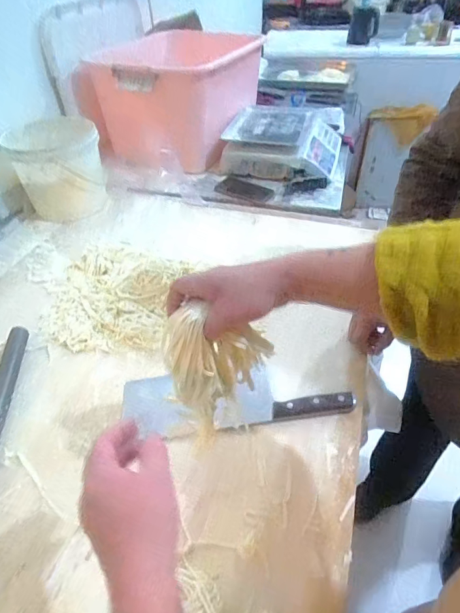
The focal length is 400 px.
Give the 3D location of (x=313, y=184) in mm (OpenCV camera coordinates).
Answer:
(254, -371, 1217)

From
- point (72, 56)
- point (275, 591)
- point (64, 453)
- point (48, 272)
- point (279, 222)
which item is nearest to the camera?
point (275, 591)

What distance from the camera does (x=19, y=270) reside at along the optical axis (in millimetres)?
901

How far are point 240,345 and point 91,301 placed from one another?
1.512 ft

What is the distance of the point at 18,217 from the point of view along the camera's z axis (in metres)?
1.083

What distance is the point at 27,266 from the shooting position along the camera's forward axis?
90.9 cm

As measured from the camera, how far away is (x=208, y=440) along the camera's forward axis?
548 mm

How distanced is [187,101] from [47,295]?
28.52 inches

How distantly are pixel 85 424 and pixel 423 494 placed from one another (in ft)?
3.559

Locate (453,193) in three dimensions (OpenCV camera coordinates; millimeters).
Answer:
(381, -192, 679)

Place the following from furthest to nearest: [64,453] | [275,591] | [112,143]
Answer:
[112,143], [64,453], [275,591]

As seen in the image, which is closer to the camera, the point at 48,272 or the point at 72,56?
the point at 48,272

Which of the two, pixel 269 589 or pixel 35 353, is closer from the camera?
pixel 269 589

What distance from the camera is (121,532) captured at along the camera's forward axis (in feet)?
0.863

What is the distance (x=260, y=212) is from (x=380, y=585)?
1088 millimetres

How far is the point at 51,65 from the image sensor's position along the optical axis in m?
1.123

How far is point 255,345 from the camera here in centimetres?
42.0

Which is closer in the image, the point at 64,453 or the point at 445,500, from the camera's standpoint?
the point at 64,453

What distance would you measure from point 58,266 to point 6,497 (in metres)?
0.523

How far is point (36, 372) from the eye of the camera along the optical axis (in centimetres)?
67.1

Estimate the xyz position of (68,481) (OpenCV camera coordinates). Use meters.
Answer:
(-0.216, 0.234, 0.533)

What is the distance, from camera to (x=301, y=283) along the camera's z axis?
360mm

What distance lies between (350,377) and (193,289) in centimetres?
43.6
